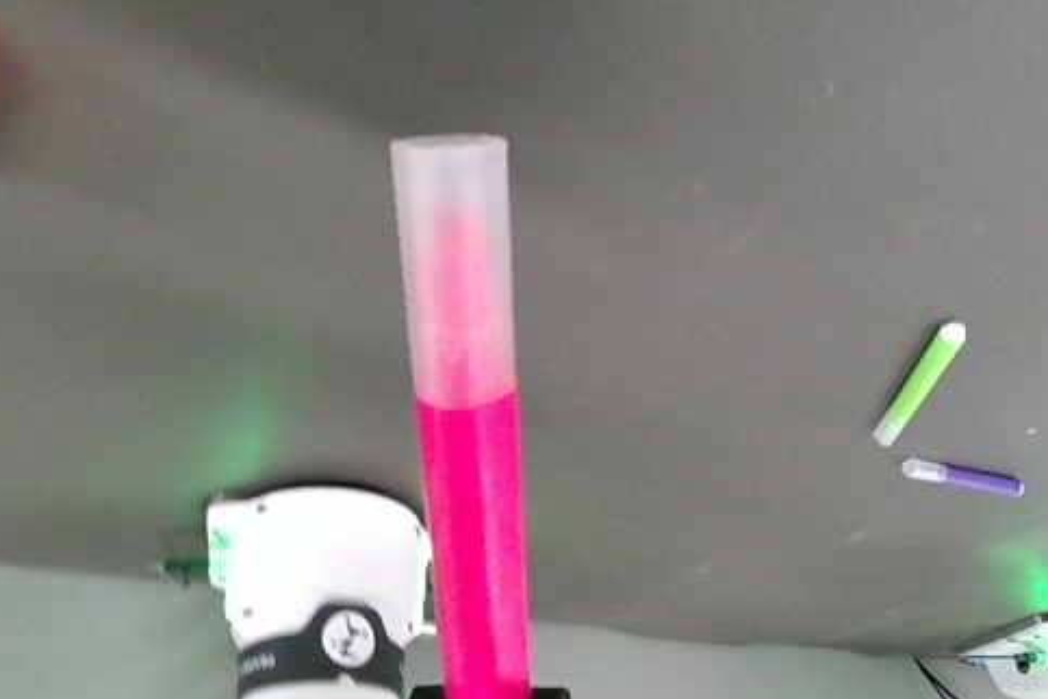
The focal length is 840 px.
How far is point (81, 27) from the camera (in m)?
0.310
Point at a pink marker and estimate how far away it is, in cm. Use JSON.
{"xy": [448, 179], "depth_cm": 10.7}
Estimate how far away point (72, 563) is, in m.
0.733
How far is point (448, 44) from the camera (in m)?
0.326
